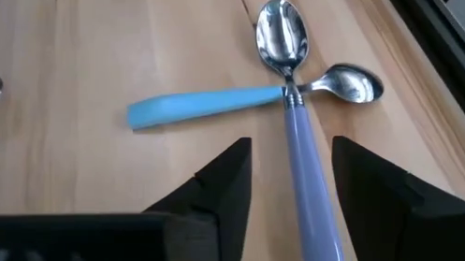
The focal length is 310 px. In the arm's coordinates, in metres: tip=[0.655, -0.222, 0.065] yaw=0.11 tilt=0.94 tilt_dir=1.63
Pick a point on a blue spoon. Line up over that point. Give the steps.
Blue spoon: at (206, 105)
Where the gripper would land: (277, 192)
Error right in the image ≈ -0.040 m
Error up in the image ≈ 0.044 m
Image right, in the arm's axes = (cos(yaw), sin(yaw)) = (cos(0.11), sin(0.11)) = (0.994, 0.110)
Image up, in the arm's axes = (-sin(yaw), cos(yaw)) = (-0.110, 0.994)
Move = error right × image right + error up × image up = -0.040 × (0.994, 0.110) + 0.044 × (-0.110, 0.994) = (-0.045, 0.039) m
Target = tip + move = (0.655, -0.222) + (-0.045, 0.039) = (0.610, -0.183) m
Length of the move = √((-0.045)² + 0.039²) = 0.060 m
Lined up to begin with (within 0.02 m)? 0.060 ≥ 0.02, so no
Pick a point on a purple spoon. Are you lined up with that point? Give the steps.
Purple spoon: at (299, 149)
Where the gripper would land: (277, 192)
Error right in the image ≈ 0.011 m
Error up in the image ≈ 0.020 m
Image right, in the arm's axes = (cos(yaw), sin(yaw)) = (cos(0.11), sin(0.11)) = (0.994, 0.110)
Image up, in the arm's axes = (-sin(yaw), cos(yaw)) = (-0.110, 0.994)
Move = error right × image right + error up × image up = 0.011 × (0.994, 0.110) + 0.020 × (-0.110, 0.994) = (0.009, 0.021) m
Target = tip + move = (0.655, -0.222) + (0.009, 0.021) = (0.664, -0.201) m
Length of the move = √(0.009² + 0.021²) = 0.023 m
Lined up (within 0.02 m)? 0.023 ≥ 0.02, so no
